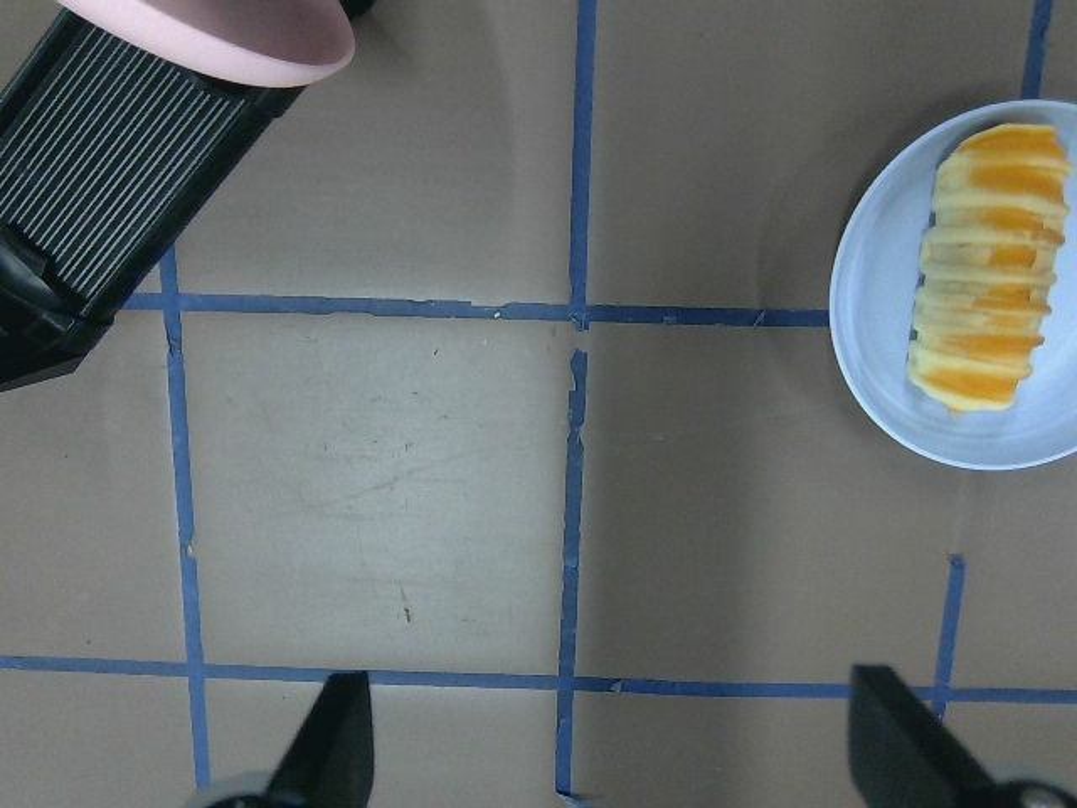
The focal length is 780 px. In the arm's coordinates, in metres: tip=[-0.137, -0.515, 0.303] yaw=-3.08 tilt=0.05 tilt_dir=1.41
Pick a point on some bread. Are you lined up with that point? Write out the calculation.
Bread: pixel (992, 270)
Spot straight below the gripper: (573, 418)
Error right in the picture ≈ 0.213 m
Error up in the picture ≈ 0.082 m
Picture right, in the arm's axes = (cos(yaw), sin(yaw)) = (cos(-3.08), sin(-3.08)) = (-0.998, -0.062)
Picture up, in the arm's axes = (-sin(yaw), cos(yaw)) = (0.062, -0.998)
Move = error right × picture right + error up × picture up = 0.213 × (-0.998, -0.062) + 0.082 × (0.062, -0.998) = (-0.207, -0.095) m
Goal = tip + move = (-0.137, -0.515) + (-0.207, -0.095) = (-0.344, -0.610) m
Length of the move = √((-0.207)² + (-0.095)²) = 0.228 m
Lined up (within 0.02 m)? 0.228 ≥ 0.02, so no
